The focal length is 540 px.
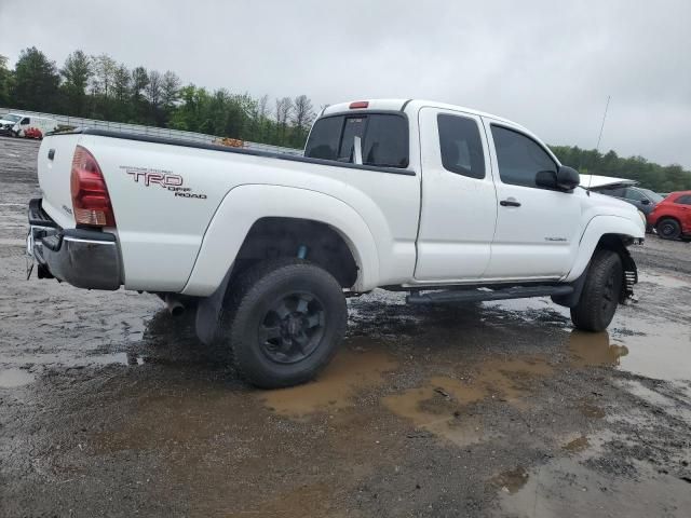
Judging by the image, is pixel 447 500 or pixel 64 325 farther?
pixel 64 325

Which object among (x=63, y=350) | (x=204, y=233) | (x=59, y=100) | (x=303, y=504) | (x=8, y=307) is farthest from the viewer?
(x=59, y=100)

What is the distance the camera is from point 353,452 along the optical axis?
292cm

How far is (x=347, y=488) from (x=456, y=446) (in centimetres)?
79

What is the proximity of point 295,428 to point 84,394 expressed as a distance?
1.32 meters

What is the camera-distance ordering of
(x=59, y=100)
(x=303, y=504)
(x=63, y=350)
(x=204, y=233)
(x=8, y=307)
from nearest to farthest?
(x=303, y=504)
(x=204, y=233)
(x=63, y=350)
(x=8, y=307)
(x=59, y=100)

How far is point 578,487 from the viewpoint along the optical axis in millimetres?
2799

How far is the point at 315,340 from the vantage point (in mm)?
3670

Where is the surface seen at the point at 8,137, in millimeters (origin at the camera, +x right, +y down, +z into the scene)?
(-22712, -8176, 36156)

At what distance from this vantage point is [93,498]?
7.72ft

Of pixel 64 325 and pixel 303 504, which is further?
pixel 64 325

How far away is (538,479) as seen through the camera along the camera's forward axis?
283cm

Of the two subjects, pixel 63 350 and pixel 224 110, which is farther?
pixel 224 110

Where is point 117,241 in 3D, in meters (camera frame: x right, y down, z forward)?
(-1.23, -0.10, 2.90)

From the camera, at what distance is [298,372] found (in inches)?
142

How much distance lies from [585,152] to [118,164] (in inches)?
275

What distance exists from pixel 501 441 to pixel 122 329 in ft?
10.1

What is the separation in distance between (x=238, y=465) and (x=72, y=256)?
1401 mm

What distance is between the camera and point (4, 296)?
493 centimetres

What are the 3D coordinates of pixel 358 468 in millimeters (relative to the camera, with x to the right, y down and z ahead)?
(70, 1084, 2771)

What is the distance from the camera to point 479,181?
4395 mm

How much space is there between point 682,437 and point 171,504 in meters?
3.18

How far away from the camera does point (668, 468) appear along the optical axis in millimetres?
3084
